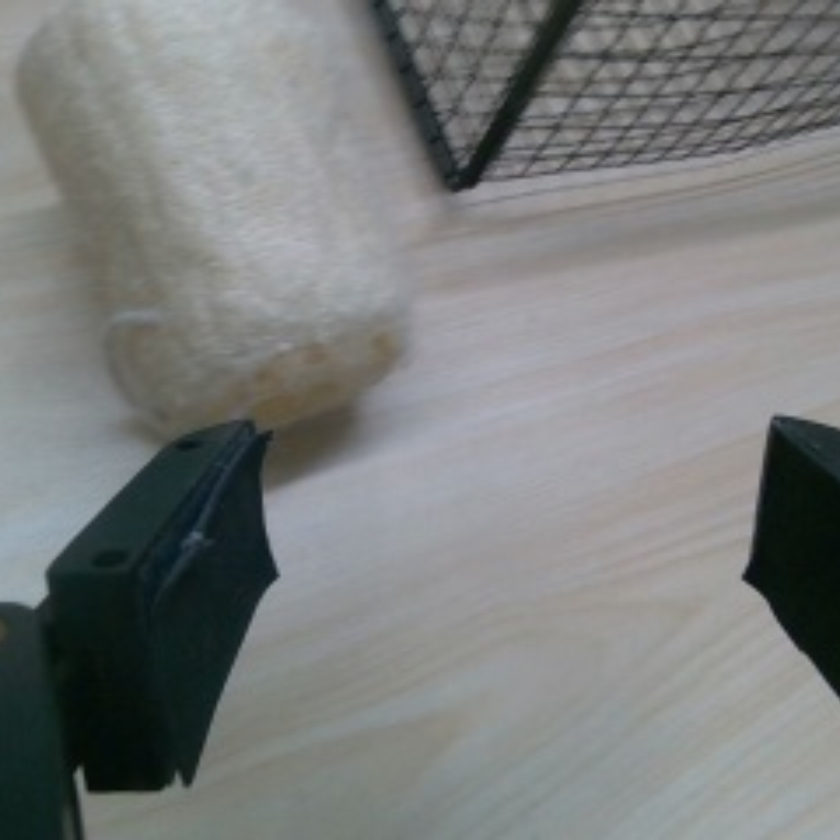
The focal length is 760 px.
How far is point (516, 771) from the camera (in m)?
0.176
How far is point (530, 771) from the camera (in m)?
0.177
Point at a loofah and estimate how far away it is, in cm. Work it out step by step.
Pixel: (197, 145)
Endpoints: (89, 242), (358, 154)
Apparent span = √((358 − 89)² + (242 − 154)²) = 283 px
Actual span ≈ 5.5 cm
Depth = focal length × actual span ÷ apparent span = 760 × 5.5 ÷ 283 = 14.8 cm
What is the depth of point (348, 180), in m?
0.148
